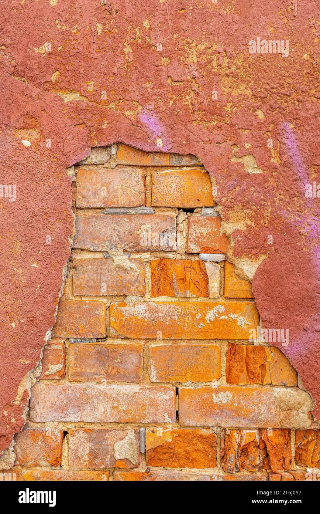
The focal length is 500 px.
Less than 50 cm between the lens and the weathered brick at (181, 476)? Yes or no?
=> no
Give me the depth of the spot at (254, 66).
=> 82.4 cm
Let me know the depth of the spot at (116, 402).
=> 85.0 cm
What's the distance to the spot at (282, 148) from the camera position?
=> 82.5 cm
